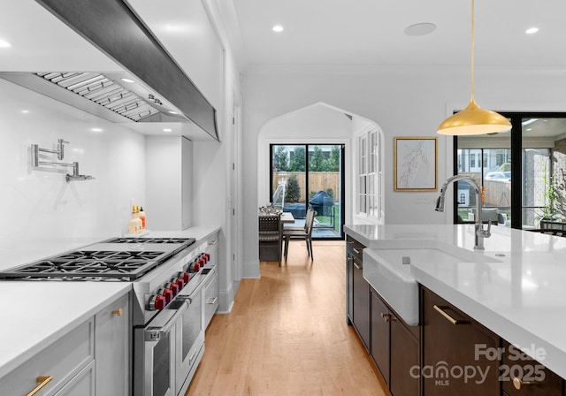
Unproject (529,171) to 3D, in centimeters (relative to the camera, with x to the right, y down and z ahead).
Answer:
(344, -38, 518)

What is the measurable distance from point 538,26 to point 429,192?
2161 mm

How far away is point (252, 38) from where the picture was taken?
4086mm

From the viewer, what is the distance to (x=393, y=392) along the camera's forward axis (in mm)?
1874

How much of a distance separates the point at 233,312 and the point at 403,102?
3.51 meters

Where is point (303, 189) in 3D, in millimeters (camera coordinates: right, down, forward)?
(478, -193, 8523)

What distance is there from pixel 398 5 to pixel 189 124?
225 cm

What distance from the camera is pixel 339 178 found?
334 inches

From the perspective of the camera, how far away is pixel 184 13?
2.21 metres

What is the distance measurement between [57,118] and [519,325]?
2164 mm

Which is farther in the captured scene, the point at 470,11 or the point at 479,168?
the point at 479,168

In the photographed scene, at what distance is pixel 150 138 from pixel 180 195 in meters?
0.56

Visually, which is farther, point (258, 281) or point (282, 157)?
point (282, 157)

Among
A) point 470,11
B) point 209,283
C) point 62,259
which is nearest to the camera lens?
point 62,259

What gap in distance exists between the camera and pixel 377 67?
16.2 ft

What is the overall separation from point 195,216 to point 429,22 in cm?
302

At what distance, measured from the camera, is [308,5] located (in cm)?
338

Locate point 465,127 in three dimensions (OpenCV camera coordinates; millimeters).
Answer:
(1383, -533, 2809)

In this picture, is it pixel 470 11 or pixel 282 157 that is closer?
pixel 470 11

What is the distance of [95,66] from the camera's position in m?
1.45

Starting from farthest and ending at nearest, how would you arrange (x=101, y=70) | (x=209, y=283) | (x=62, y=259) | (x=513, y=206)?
1. (x=513, y=206)
2. (x=209, y=283)
3. (x=62, y=259)
4. (x=101, y=70)

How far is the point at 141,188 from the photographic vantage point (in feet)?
10.2

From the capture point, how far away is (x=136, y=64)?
1508 mm
